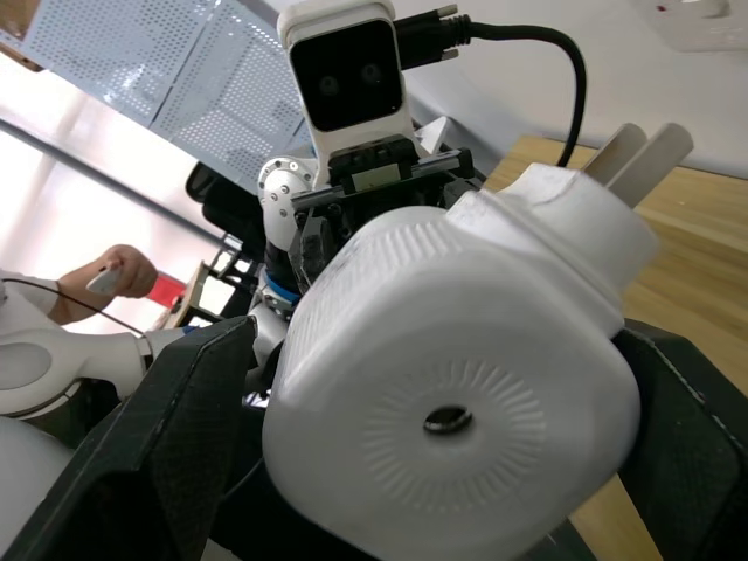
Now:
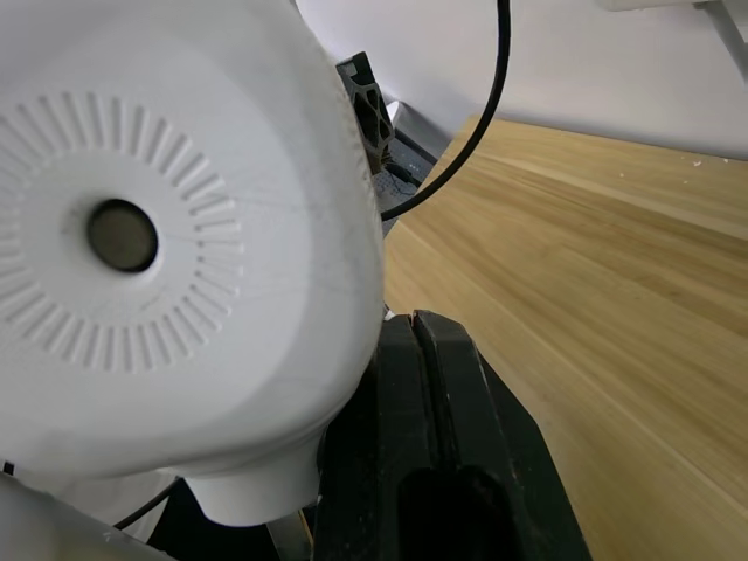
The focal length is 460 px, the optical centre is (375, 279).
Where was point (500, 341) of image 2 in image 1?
hidden
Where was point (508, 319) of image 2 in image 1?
hidden
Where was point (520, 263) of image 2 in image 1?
hidden
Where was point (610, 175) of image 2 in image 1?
[669, 203]
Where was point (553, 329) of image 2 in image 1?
hidden
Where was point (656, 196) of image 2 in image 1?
[718, 226]
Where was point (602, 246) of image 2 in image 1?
[659, 274]
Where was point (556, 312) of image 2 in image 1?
hidden
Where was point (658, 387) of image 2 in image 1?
hidden
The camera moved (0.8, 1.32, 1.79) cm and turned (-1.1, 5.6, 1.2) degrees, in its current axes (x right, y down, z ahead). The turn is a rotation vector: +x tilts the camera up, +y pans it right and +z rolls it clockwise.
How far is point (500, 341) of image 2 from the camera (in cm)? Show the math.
Same point in image 1: hidden, so can't triangulate
Depth by eye ≈ 46.2 cm
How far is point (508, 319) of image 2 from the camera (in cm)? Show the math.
Same point in image 1: hidden, so can't triangulate
Depth by eye ≈ 46.6 cm
